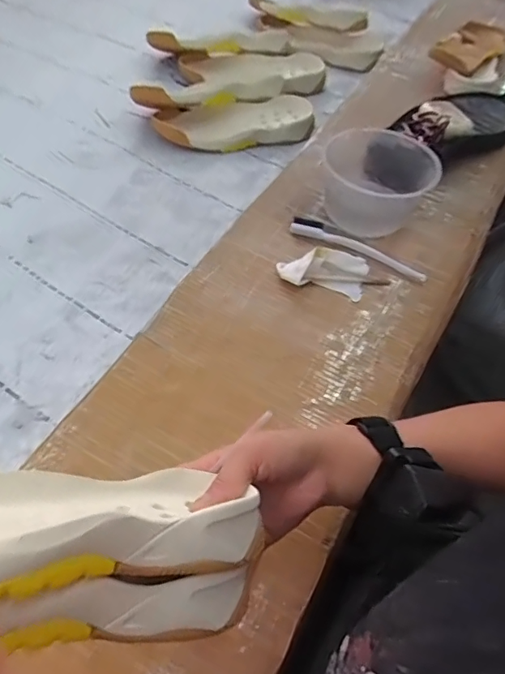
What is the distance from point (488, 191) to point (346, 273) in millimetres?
294

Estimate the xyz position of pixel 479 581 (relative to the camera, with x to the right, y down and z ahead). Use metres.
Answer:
(0.111, 0.120, 0.245)

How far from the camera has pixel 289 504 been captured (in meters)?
0.33

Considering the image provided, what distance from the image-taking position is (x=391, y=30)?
48.04 inches

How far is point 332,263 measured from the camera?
0.59m

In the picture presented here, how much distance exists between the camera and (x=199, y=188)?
0.74m

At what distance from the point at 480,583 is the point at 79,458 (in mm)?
325

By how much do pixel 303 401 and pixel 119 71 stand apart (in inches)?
28.74

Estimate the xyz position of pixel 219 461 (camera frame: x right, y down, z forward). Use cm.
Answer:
(-2.2, 8.2, 32.6)

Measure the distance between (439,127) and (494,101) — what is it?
0.731 feet

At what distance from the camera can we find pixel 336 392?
0.51m

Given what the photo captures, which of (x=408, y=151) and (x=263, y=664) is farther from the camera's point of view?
(x=408, y=151)

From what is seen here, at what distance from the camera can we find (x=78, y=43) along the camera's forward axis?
955 mm

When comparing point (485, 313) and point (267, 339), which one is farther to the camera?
point (485, 313)

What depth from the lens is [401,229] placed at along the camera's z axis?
2.140ft

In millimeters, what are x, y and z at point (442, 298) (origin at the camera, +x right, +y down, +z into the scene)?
(220, -42, 603)

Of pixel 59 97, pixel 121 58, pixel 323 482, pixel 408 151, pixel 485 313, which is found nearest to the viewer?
pixel 323 482

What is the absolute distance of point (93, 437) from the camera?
1.463 ft

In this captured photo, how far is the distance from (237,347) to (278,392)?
67 mm

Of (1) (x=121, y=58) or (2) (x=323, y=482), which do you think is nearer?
(2) (x=323, y=482)

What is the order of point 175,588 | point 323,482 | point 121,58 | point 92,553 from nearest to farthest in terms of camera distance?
1. point 92,553
2. point 175,588
3. point 323,482
4. point 121,58

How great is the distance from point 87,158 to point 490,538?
71.2 cm

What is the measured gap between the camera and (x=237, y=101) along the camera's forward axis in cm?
82.6
